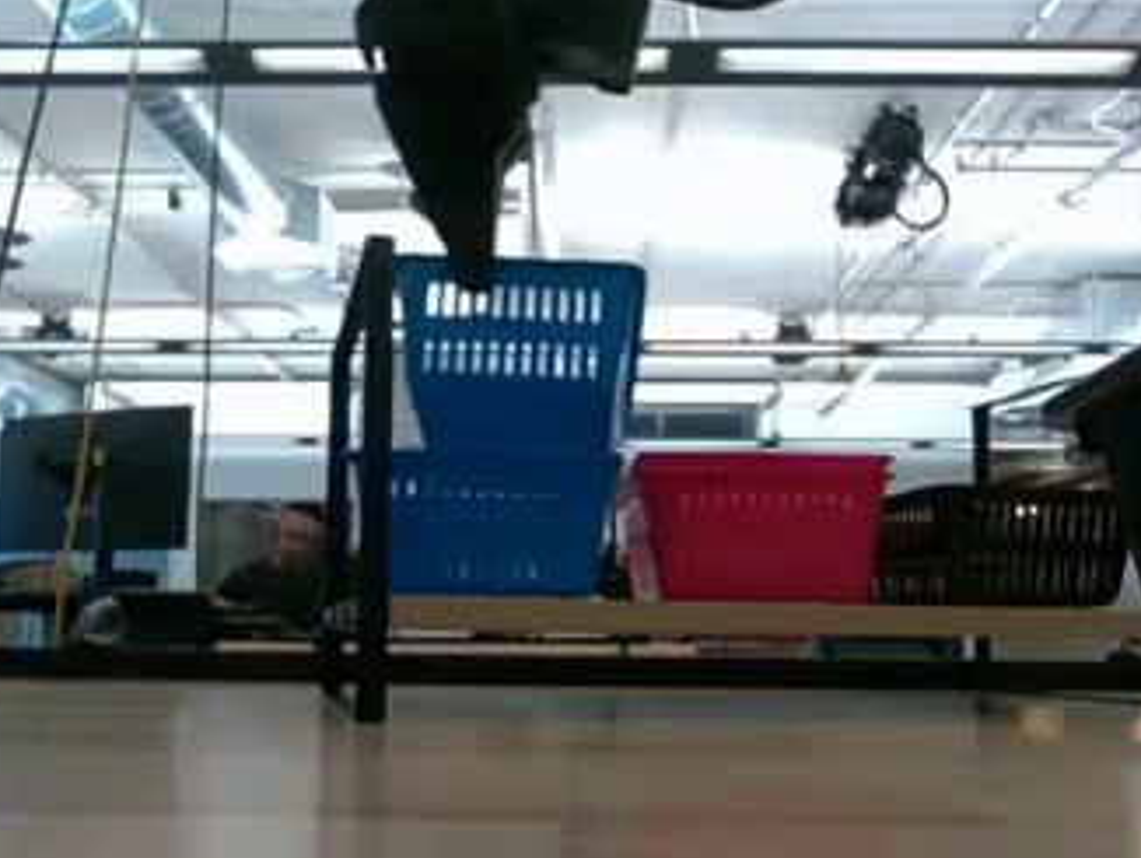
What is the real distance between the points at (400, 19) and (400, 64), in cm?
8.1
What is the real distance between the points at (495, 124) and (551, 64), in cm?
5.7
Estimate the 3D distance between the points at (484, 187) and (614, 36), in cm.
8.0
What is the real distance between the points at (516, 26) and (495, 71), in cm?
5.6
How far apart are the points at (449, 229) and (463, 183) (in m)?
0.02
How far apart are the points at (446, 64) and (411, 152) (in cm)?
4.4
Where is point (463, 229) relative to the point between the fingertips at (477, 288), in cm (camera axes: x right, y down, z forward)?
-0.5, -2.3, -1.3
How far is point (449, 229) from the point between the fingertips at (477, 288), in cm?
2.8
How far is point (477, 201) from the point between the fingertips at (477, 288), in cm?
3.7
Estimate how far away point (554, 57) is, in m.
0.49
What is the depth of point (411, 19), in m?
0.40
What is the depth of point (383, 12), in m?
0.40
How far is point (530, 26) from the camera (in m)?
0.47
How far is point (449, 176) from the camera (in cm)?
48.0
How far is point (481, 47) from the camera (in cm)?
46.7
